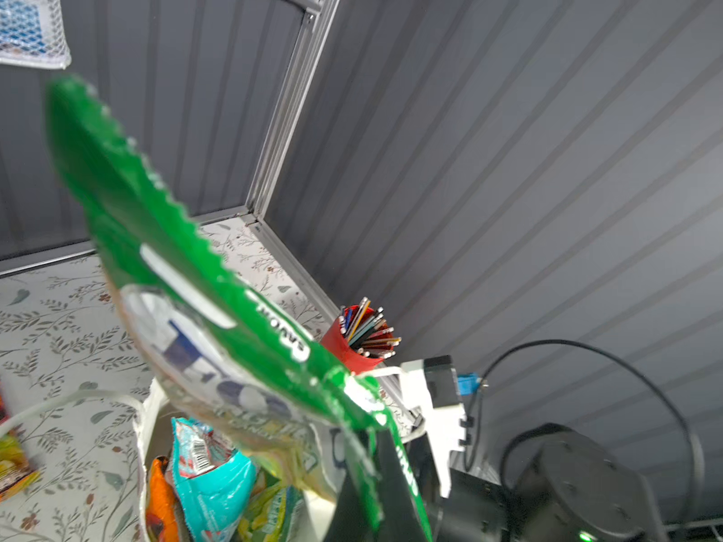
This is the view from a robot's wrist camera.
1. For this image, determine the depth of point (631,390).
Approx. 18 inches.
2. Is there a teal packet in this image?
Yes.
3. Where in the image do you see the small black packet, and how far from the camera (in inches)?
Small black packet not visible.
